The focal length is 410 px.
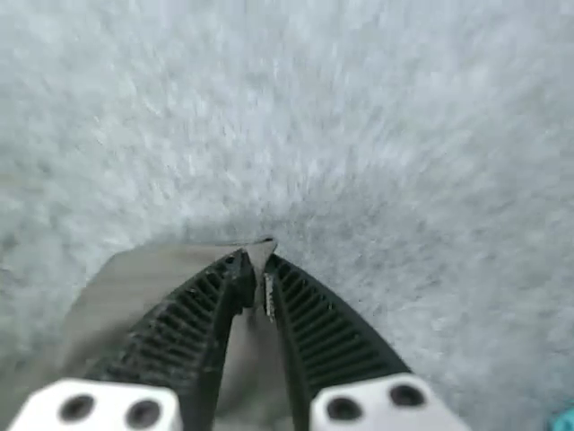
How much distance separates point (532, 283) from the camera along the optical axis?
173mm

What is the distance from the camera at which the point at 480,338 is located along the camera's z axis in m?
0.18

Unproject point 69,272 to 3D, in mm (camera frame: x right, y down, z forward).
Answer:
(-92, 27, 178)

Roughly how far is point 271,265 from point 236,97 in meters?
0.08

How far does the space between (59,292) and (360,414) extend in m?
0.15

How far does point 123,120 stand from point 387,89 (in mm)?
111

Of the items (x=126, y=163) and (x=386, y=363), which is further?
(x=126, y=163)

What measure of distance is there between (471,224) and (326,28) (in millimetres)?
100

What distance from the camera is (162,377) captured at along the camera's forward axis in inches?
3.24

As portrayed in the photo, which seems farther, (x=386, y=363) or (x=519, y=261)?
(x=519, y=261)

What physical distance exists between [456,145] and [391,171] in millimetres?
28

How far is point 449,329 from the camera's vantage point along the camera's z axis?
0.18m

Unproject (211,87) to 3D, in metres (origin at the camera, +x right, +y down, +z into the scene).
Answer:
(-0.029, -0.051, 0.169)

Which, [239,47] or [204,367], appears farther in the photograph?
[239,47]

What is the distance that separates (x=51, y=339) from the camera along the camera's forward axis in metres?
0.18

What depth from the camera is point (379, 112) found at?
0.551 feet

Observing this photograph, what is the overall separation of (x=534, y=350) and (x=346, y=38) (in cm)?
15.4

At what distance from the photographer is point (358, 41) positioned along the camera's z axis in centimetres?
16.5

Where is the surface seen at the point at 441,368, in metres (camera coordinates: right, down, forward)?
(0.069, 0.069, 0.177)

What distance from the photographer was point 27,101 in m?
0.17

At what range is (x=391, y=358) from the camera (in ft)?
0.29
